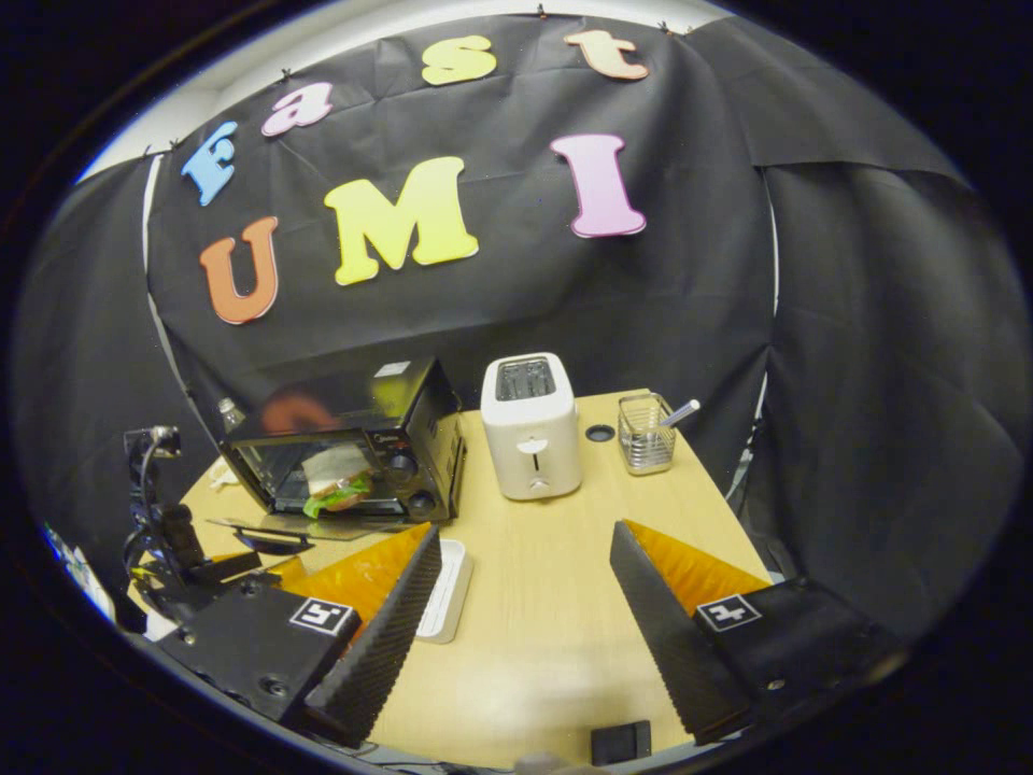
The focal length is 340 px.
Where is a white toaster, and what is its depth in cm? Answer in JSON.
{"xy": [529, 410], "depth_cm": 41.9}
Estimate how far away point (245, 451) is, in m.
0.418
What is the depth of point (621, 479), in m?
0.483
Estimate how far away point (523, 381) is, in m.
0.487
